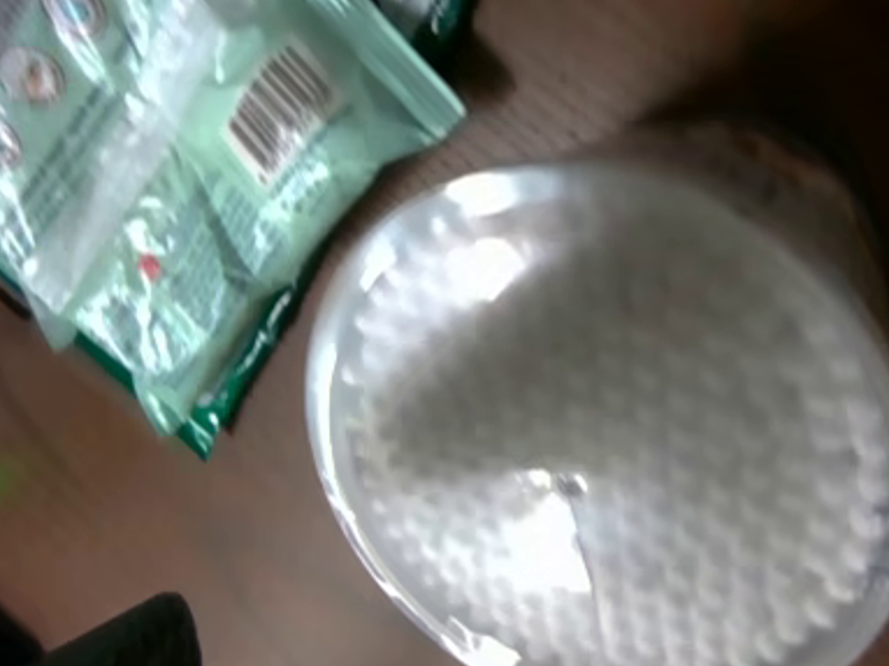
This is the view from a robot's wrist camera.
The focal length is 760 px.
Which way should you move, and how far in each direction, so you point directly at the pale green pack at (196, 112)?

left by 2.9 inches, up by 2.3 inches

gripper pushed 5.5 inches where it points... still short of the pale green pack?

no

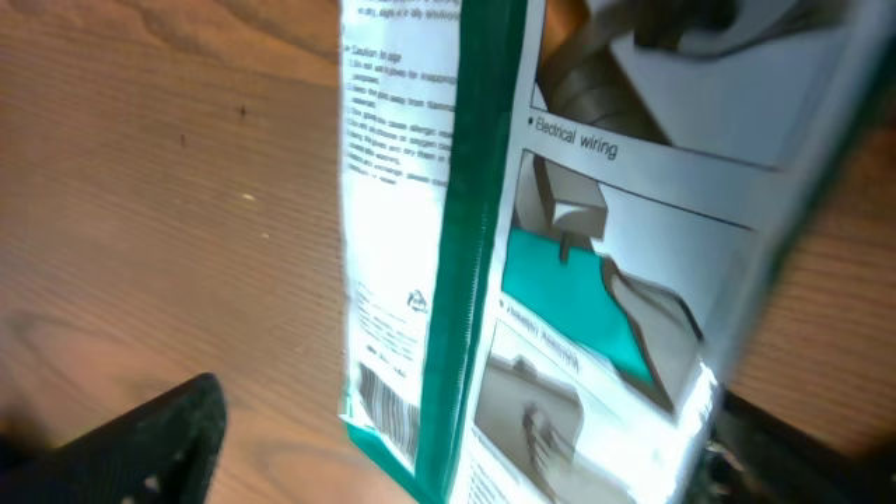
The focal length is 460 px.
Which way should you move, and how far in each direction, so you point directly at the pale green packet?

right by 1.3 inches, up by 0.5 inches

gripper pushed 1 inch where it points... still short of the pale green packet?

yes

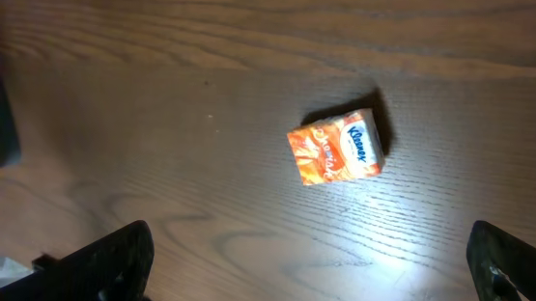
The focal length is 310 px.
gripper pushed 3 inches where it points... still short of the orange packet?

yes

